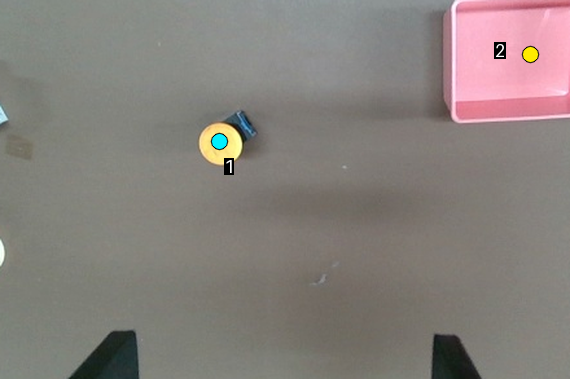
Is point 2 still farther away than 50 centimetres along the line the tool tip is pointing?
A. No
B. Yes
A.
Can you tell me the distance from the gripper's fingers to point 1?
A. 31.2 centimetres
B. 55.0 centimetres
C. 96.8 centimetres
A.
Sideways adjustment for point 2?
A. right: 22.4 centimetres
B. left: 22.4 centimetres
A.
